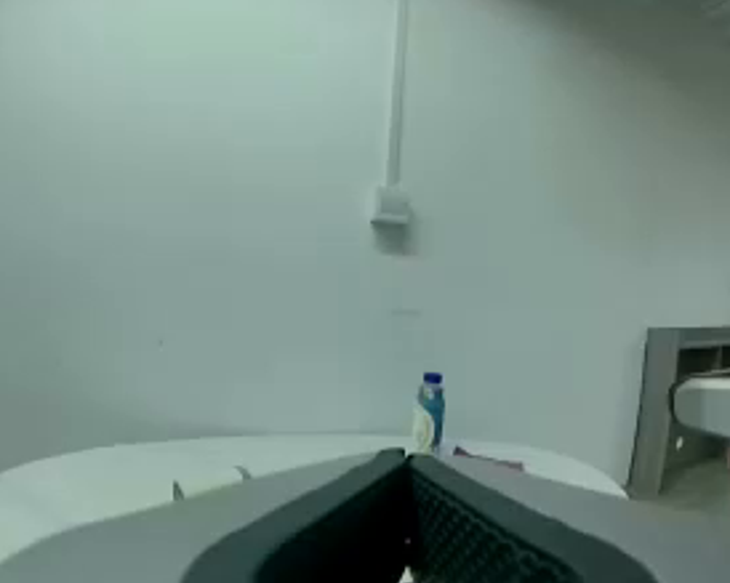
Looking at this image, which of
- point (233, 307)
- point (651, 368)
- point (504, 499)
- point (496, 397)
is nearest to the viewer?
point (504, 499)

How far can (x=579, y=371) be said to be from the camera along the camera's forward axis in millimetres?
1221

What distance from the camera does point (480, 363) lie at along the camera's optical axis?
112.0cm

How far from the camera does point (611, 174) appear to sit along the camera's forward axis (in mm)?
1245

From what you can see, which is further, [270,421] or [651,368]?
[651,368]

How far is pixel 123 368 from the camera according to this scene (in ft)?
2.920

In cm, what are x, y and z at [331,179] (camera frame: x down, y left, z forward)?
(-28.5, 8.7, 99.9)

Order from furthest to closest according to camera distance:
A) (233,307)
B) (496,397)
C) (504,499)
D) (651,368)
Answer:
(651,368)
(496,397)
(233,307)
(504,499)

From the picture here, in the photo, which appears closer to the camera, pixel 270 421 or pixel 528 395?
pixel 270 421

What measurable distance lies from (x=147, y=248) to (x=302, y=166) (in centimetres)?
42.4

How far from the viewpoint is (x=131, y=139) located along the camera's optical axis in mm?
874

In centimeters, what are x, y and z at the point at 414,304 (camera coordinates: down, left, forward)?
(3.6, -13.0, 106.4)

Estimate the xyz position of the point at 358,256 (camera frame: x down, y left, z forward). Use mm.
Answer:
(-88, 18, 1022)

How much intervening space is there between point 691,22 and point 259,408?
257.2 cm

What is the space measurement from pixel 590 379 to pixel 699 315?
71.8cm

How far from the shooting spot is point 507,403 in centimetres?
114.9

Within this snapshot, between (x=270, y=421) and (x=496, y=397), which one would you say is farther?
(x=496, y=397)

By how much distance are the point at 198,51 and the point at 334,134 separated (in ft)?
1.372

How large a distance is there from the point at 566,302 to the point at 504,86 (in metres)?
0.721

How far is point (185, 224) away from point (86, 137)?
1.115ft

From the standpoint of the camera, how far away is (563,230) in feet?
3.903

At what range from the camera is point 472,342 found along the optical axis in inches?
43.76

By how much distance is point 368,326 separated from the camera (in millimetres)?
1035
